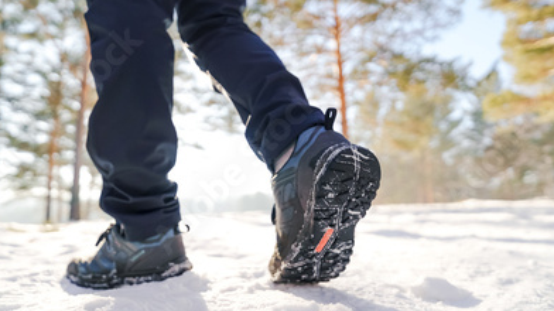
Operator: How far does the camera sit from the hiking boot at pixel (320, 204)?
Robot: 610 mm
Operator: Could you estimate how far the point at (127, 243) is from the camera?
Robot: 679 mm
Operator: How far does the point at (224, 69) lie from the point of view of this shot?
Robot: 678 mm
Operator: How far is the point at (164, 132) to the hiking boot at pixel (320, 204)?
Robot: 276 mm
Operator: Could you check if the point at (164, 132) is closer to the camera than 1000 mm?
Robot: yes
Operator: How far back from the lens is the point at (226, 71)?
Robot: 675 mm
